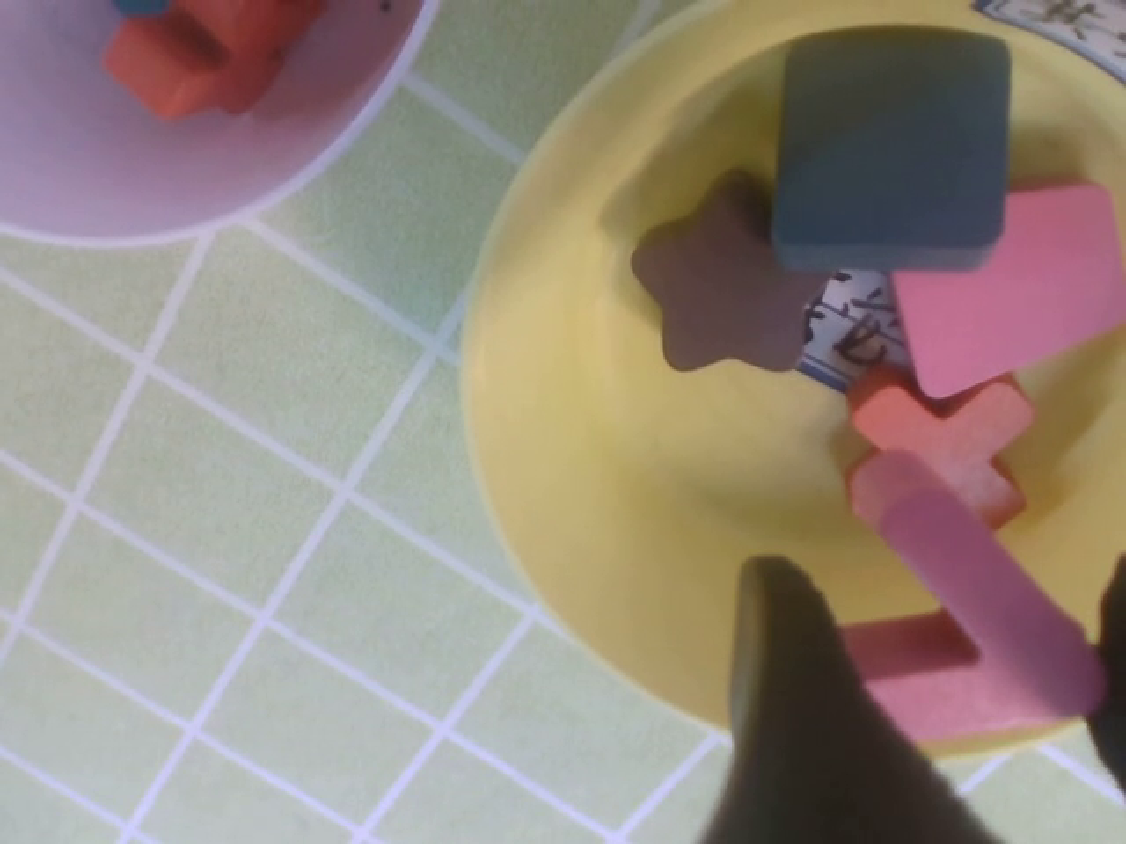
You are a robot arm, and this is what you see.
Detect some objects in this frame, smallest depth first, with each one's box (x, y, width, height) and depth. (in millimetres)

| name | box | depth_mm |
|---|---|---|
| pink block | [843, 452, 264, 288] | 126 |
| orange cross block | [104, 0, 220, 118] | 160 |
| dark green cube | [772, 26, 240, 245] | 161 |
| pink block | [892, 185, 234, 212] | 170 |
| pink bowl | [0, 0, 438, 244] | 175 |
| brown star block | [632, 172, 197, 199] | 180 |
| orange cross block | [848, 367, 185, 161] | 182 |
| yellow bowl | [463, 0, 663, 724] | 200 |

